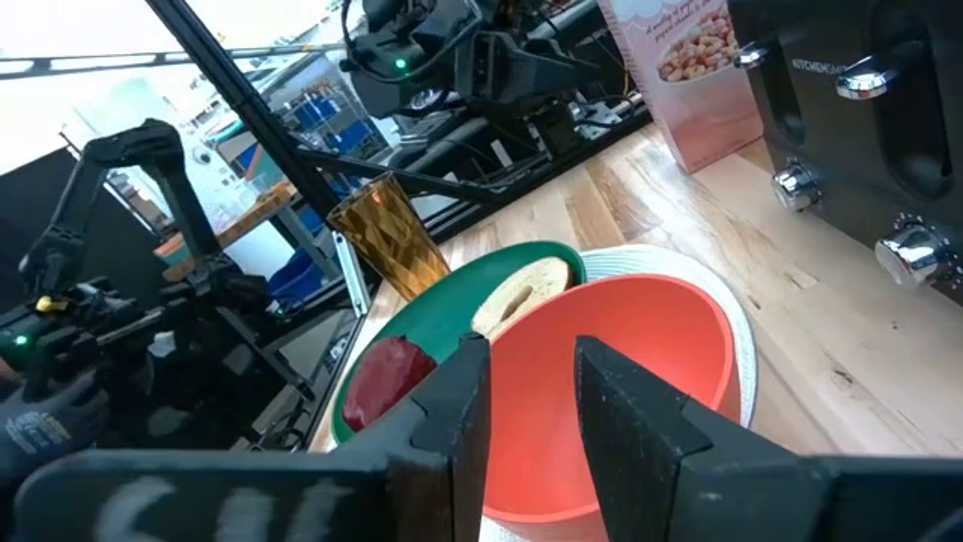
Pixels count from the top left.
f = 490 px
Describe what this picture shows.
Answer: A black gripper reaches toward a red bowl on a table, with a green plate of food, a pink box, a black appliance and other robot arms around it.
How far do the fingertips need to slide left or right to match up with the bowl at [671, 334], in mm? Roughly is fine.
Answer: 88 mm to the right.
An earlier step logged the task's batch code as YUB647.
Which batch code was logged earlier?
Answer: YUB647
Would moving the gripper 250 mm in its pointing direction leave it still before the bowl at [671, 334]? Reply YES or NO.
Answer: NO.
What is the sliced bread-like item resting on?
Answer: The green plate
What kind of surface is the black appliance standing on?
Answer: It is standing on a light wooden tabletop.
